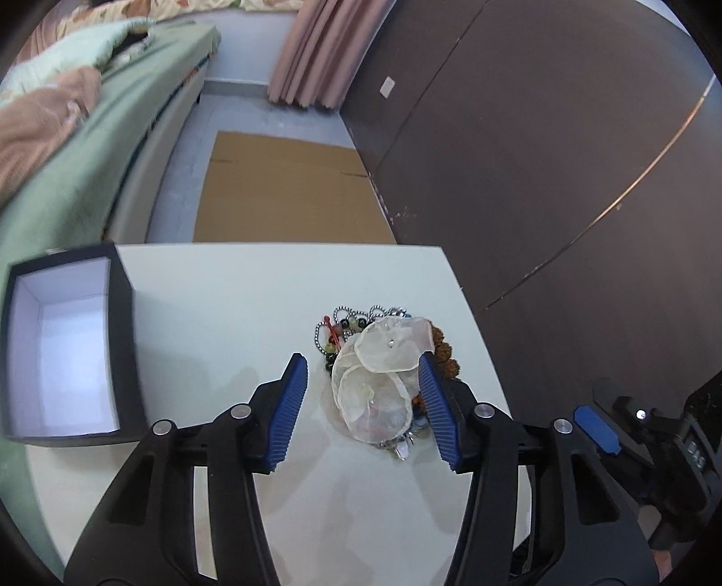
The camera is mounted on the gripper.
How far from the camera would you say the spot at pixel (434, 447) is?
Answer: around 20.1 cm
Find the depth of the spot at pixel (522, 317).
Answer: around 57.4 cm
Estimate the distance between the camera and the spot at pixel (486, 186).
Answer: around 65.0 cm
What's the distance to the spot at pixel (366, 452) from the camera position?
Answer: around 18.1 cm
Please report the distance between the lens and the spot at pixel (343, 381).
Answer: around 18.3 cm
Which lies at a shorter distance from the camera: the spot at pixel (501, 276) or the spot at pixel (284, 233)?
Answer: the spot at pixel (501, 276)
